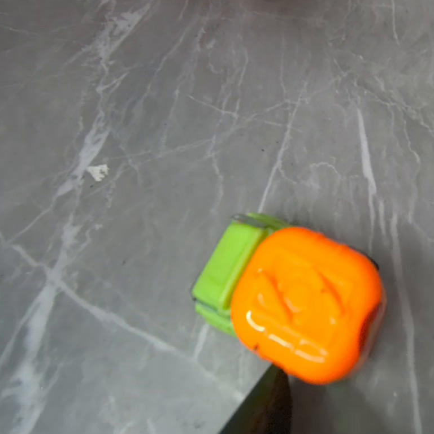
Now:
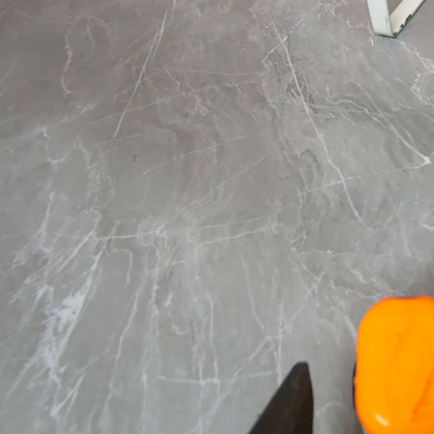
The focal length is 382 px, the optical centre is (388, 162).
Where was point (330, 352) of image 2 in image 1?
[336, 129]
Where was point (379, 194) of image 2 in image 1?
[422, 29]
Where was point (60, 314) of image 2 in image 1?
[117, 22]
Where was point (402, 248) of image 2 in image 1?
[427, 77]
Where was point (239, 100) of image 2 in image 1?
out of view
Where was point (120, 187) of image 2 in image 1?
out of view
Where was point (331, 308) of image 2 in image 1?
[348, 98]
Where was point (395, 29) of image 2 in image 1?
out of view
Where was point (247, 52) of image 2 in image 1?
out of view
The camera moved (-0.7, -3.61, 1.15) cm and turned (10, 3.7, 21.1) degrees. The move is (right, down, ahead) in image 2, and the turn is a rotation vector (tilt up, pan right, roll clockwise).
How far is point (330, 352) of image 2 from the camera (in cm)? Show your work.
In image 1: (336, 129)
Lens distortion: small, but non-square pixels can throw off triangulation
Depth ≈ 12.3 cm
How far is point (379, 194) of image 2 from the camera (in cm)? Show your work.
In image 1: (422, 29)
Lens distortion: small, but non-square pixels can throw off triangulation
Depth ≈ 15.5 cm
